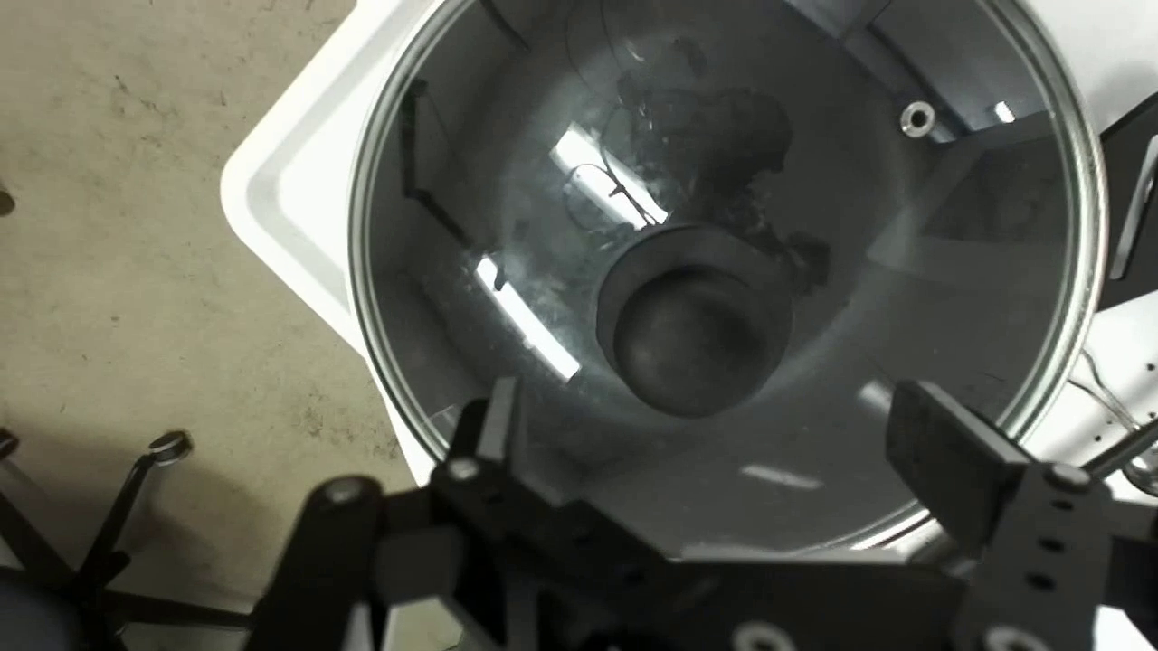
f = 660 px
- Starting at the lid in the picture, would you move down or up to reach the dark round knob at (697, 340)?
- Down
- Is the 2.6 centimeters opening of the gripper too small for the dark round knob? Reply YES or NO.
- YES
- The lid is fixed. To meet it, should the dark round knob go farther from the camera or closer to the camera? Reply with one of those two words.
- Farther
